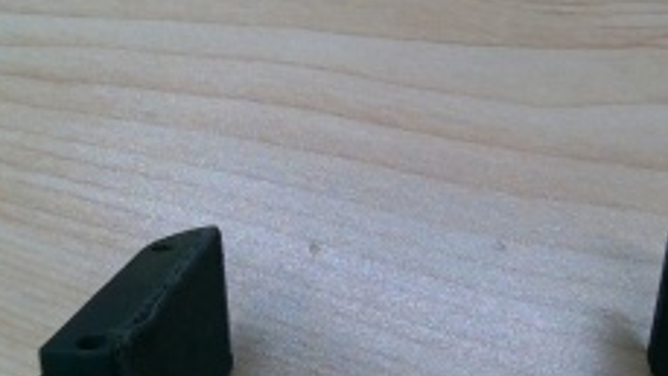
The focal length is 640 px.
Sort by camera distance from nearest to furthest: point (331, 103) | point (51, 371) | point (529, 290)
point (51, 371) < point (529, 290) < point (331, 103)

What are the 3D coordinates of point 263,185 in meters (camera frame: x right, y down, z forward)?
(-0.013, 0.000, 0.123)

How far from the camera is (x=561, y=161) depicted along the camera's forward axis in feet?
0.396

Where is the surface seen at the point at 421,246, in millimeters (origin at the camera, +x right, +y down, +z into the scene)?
(16, 11, 113)

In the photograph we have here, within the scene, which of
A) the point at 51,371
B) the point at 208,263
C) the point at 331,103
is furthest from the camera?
the point at 331,103

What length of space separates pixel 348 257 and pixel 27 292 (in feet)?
0.184

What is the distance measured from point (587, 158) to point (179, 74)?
8.6cm

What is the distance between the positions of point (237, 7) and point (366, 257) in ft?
0.232

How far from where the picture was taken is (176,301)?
74mm

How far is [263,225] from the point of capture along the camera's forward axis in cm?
11.8

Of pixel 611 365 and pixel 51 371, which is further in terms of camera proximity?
pixel 611 365

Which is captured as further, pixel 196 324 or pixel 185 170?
pixel 185 170

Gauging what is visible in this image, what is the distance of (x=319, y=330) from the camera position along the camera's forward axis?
0.105 metres

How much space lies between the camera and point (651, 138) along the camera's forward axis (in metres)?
0.122

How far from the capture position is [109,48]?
146 mm

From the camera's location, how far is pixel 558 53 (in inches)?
5.37

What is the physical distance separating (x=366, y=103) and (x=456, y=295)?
46 mm

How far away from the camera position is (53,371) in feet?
0.204

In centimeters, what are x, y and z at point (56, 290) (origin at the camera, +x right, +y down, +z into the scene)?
(-4.8, 1.8, 11.3)

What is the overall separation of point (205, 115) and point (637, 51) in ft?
0.305

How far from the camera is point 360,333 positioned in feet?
0.343
